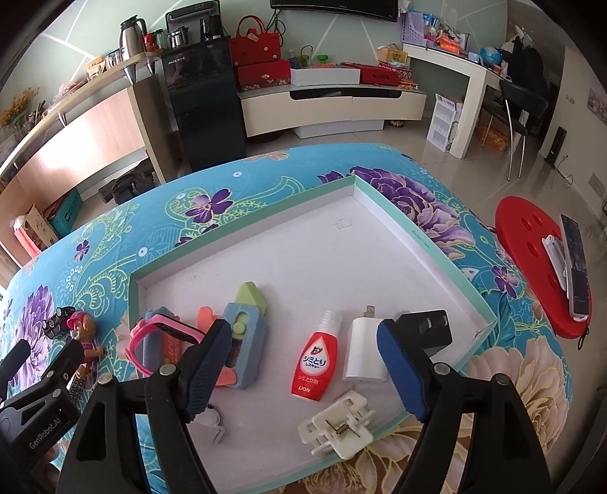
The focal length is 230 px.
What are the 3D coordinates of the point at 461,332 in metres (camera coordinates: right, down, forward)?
(0.151, 0.067, 0.176)

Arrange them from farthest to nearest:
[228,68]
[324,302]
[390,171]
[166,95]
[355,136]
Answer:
1. [355,136]
2. [166,95]
3. [228,68]
4. [390,171]
5. [324,302]

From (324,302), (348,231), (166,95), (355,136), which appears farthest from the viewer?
(355,136)

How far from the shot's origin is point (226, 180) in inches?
12.47

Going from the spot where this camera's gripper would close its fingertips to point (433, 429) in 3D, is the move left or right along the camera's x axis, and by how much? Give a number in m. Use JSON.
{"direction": "right", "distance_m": 0.035}

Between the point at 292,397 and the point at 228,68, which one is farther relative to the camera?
the point at 228,68

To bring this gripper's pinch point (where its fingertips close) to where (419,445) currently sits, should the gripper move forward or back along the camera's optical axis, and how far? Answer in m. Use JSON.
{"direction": "back", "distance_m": 0.088}

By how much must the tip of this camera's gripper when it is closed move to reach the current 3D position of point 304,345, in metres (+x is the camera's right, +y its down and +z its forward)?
(0.000, 0.033, 0.054)

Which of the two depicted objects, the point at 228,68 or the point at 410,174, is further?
the point at 228,68

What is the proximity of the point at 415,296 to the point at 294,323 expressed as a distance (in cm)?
11.7

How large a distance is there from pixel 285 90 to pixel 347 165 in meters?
1.027

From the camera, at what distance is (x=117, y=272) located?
9.23 inches

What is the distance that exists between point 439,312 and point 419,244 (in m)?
0.100

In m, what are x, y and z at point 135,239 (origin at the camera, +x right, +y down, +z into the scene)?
(-0.232, -0.031, 0.262)

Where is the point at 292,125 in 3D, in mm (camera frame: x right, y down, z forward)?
(-58, -764, 1158)

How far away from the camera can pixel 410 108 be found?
1.275 m

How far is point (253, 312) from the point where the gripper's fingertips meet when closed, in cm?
6.8

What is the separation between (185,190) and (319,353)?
0.301 m

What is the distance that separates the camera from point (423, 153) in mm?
1263

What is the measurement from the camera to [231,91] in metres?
0.861

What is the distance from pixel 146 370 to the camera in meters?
0.122

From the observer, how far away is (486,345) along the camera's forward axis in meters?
0.161

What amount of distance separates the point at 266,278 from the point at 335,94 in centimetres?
132.6

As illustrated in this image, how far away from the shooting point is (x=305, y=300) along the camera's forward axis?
208mm

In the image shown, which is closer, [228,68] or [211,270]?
[211,270]

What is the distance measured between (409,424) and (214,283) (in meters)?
0.221

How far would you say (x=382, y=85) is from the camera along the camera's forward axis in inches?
45.33
